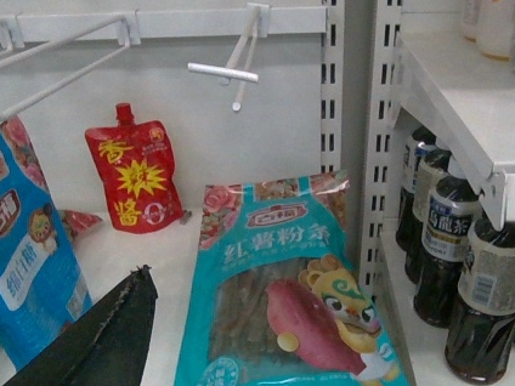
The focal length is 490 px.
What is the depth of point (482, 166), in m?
0.31
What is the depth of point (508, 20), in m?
0.46
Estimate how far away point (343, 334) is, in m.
0.44
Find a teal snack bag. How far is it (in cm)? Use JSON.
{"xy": [288, 357], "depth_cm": 41.5}
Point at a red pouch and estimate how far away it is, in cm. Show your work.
Location: (131, 153)
Opposite edges: (101, 178), (173, 156)
Span in pixels = sqrt((173 - 101)^2 + (178 - 156)^2) = 75 px
True span ≈ 9.3 cm
Distance = focal length * true span / span in pixels = 490 * 9.3 / 75 = 60.8 cm
